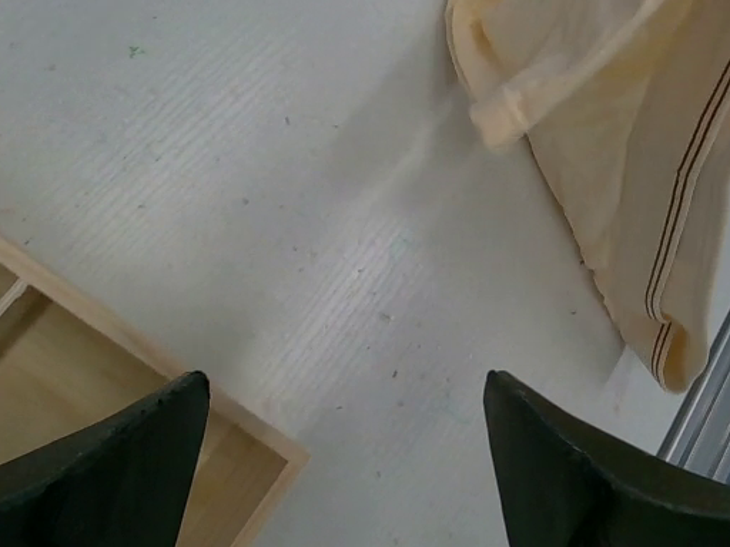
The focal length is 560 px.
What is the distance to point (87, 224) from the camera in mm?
227

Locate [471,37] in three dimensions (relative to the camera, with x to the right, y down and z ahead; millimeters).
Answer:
(57, -126, 299)

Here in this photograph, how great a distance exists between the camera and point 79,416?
8.57 inches

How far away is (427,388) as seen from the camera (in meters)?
0.286

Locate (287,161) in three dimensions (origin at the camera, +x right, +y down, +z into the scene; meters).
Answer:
(-0.036, -0.052, 0.263)

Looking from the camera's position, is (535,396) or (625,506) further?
(535,396)

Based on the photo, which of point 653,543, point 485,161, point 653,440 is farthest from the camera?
point 653,440

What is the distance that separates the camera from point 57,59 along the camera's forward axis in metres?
0.227

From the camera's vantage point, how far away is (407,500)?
10.93 inches

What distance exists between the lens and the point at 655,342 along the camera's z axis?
0.294 metres

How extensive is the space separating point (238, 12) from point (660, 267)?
230 mm

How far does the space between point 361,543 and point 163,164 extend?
0.199m

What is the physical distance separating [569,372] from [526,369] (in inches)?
1.26

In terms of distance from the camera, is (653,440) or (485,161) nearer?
(485,161)

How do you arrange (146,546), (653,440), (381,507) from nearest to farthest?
(146,546) < (381,507) < (653,440)

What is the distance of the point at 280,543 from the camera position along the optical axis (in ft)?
0.824

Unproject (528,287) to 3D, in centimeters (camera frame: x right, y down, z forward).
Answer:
(9.4, 0.8, 31.6)

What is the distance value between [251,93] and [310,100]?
2.8cm

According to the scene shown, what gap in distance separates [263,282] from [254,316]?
0.053 feet

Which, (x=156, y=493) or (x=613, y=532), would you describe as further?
(x=156, y=493)

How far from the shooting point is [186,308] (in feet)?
0.790

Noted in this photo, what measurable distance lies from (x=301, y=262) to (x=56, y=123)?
4.54 inches

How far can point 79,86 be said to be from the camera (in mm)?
230
